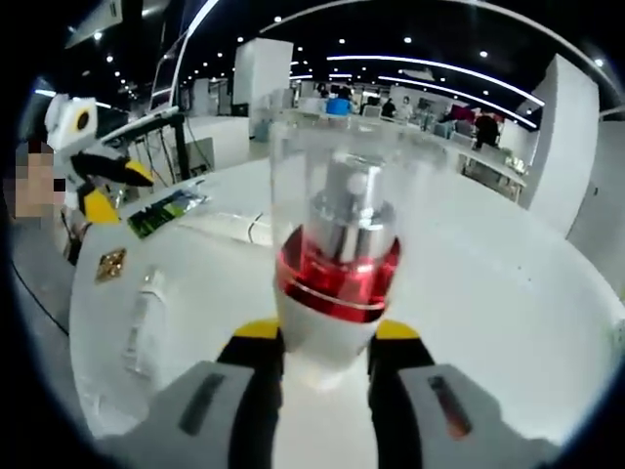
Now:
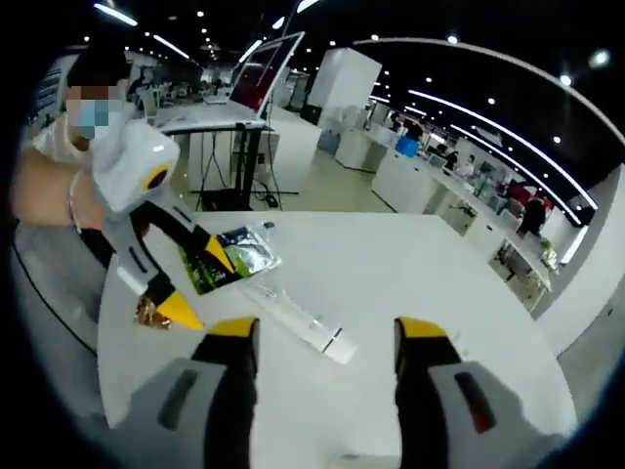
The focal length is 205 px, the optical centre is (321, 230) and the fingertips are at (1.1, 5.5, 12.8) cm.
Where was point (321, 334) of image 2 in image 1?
[241, 223]
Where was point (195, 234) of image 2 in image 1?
[119, 160]
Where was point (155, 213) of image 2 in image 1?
[90, 159]
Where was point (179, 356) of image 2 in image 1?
[127, 291]
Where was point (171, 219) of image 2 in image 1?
[101, 158]
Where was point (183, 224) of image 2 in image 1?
[109, 157]
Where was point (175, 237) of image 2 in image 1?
[107, 175]
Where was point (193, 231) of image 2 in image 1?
[117, 159]
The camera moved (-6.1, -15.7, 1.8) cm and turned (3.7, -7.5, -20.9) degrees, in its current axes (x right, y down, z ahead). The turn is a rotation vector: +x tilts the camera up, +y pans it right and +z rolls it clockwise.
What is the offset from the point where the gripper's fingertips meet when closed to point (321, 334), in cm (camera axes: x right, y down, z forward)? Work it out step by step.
In image 1: (241, 223)
Lens distortion: too large to triangulate
Depth by eye ~ 27.0 cm
Right of the camera ~ 0.0 cm
Down from the camera ~ 15.1 cm
Offset = (right, down, depth) - fingertips = (0.0, 15.1, 27.0) - (1.1, 5.5, 12.8) = (-1.1, 9.6, 14.2) cm
If I closed now, would that point be between the fingertips? no
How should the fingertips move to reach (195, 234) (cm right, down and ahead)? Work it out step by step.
In image 1: (119, 160)
Lens distortion: too large to triangulate
Depth by eye ~ 18.8 cm
Right of the camera ~ -13.3 cm
Down from the camera ~ 0.4 cm
Offset = (right, down, depth) - fingertips = (-13.3, 0.4, 18.8) - (1.1, 5.5, 12.8) = (-14.4, -5.1, 6.0) cm
If I closed now, would that point be between the fingertips? no
